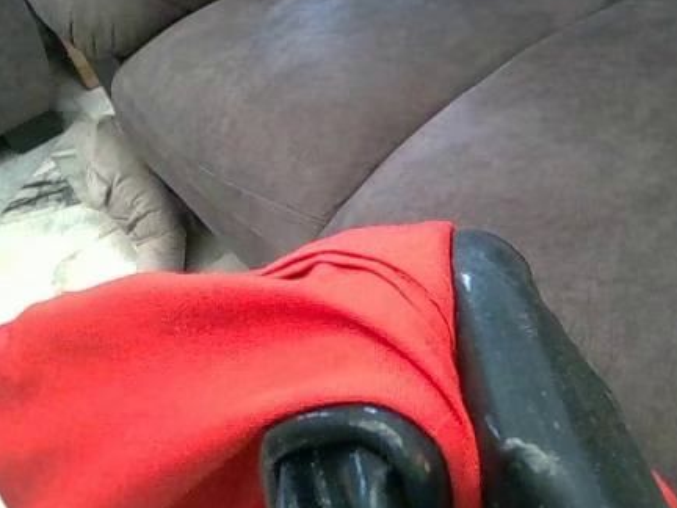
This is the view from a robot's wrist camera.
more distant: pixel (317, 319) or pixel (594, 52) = pixel (594, 52)
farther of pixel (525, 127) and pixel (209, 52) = pixel (209, 52)
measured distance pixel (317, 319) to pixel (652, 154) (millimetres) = 478
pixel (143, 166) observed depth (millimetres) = 1099
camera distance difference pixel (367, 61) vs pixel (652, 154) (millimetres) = 204
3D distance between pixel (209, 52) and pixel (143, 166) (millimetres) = 357
